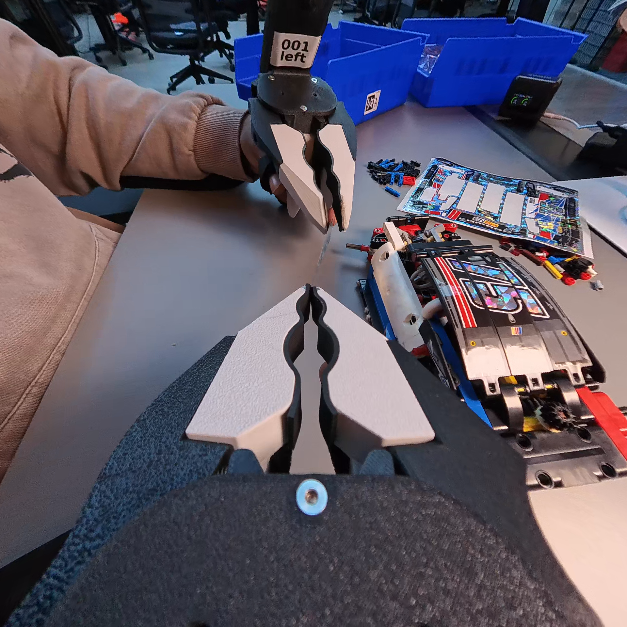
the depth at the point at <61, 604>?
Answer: 0.039 meters
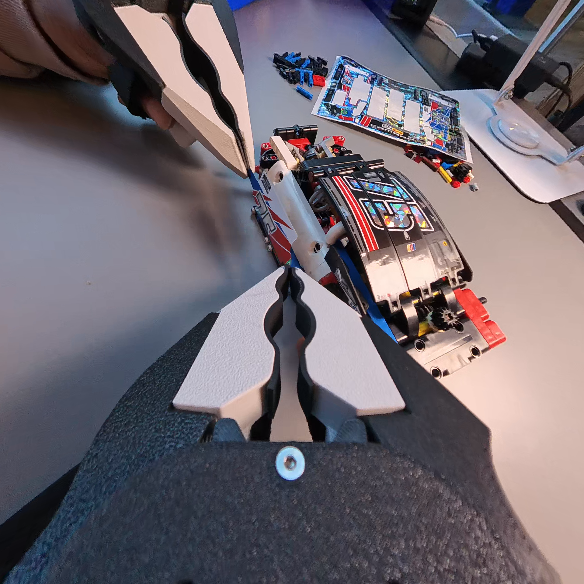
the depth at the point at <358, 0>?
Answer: 0.478 meters
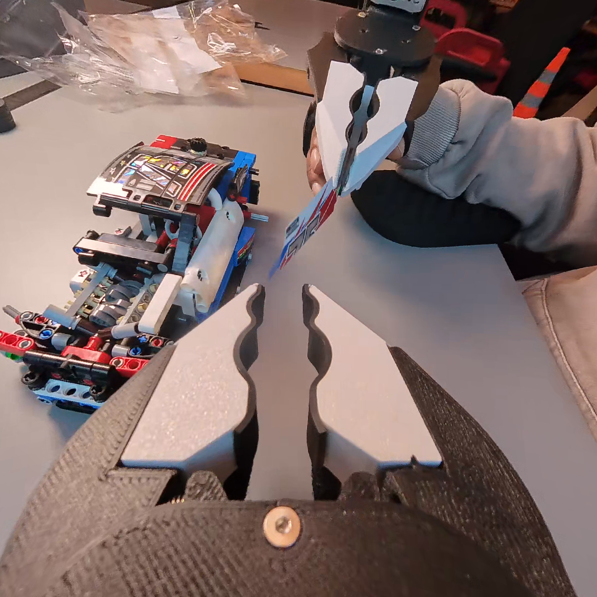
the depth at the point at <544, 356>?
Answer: 0.246 meters
